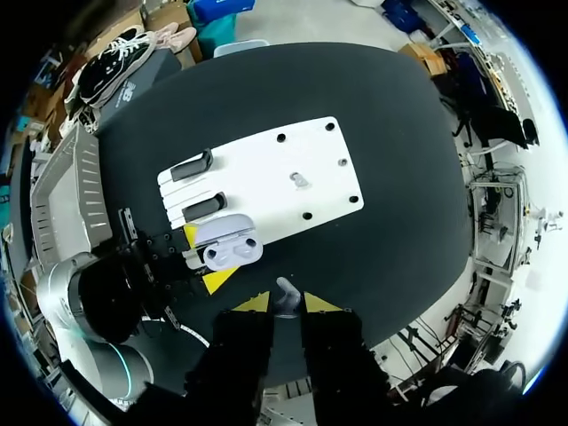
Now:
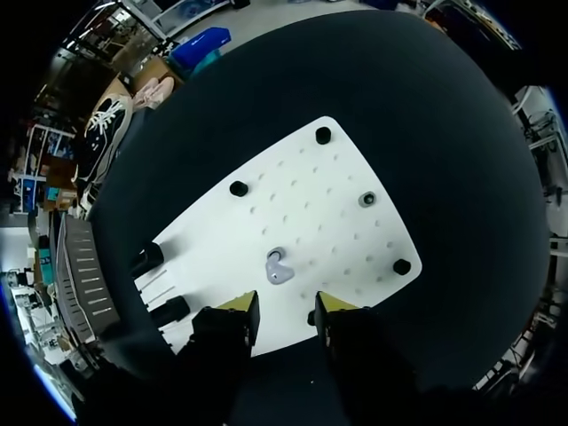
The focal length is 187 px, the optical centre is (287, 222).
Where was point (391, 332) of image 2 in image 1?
[345, 240]
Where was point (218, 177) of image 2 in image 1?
[265, 128]
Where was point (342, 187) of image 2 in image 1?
[332, 153]
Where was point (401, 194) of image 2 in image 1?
[359, 166]
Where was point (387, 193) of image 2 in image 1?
[352, 163]
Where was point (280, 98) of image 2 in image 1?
[311, 96]
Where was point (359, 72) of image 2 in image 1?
[357, 97]
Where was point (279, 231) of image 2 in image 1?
[300, 164]
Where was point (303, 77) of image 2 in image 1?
[326, 89]
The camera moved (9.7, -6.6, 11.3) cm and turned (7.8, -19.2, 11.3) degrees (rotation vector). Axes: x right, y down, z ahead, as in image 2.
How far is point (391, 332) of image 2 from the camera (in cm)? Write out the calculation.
Same point in image 1: (345, 240)
Lens distortion: too large to triangulate
Depth ≈ 13.4 cm
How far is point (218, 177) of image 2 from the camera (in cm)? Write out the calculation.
Same point in image 1: (265, 128)
Lens distortion: too large to triangulate
Depth ≈ 16.4 cm
